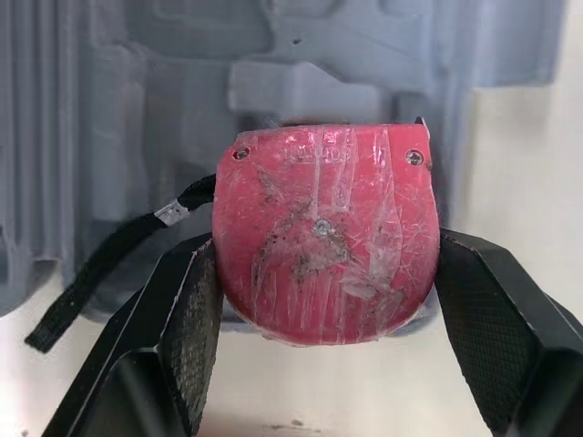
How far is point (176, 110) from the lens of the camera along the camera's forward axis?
10.3cm

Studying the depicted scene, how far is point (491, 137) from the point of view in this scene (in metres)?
0.108

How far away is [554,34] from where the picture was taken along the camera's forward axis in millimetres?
102

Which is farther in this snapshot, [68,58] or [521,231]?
[521,231]

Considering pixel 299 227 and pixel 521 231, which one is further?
pixel 521 231

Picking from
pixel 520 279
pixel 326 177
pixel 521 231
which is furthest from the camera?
pixel 521 231

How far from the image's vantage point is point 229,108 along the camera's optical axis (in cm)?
10.2

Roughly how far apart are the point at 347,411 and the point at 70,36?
0.144 meters

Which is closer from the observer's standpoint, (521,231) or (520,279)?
(520,279)

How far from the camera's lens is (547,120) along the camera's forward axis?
0.359ft

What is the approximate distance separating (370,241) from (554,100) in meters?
0.077

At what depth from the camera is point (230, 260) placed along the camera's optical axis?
8.7 centimetres

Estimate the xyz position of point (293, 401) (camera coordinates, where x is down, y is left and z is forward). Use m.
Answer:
(0.065, -0.001, 0.125)

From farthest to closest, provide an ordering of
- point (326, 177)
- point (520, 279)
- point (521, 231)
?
point (521, 231)
point (326, 177)
point (520, 279)

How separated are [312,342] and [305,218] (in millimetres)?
29

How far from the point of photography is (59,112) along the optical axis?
0.096 metres

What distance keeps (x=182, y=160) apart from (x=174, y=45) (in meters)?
0.033

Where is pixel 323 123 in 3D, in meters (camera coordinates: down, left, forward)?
(-0.026, -0.009, 0.100)

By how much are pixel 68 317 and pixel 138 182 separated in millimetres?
46

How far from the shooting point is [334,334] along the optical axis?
0.083m

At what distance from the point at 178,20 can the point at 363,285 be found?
3.52 inches

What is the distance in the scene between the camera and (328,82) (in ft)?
0.331

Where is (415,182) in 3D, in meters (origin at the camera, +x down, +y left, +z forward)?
(-0.009, -0.031, 0.089)
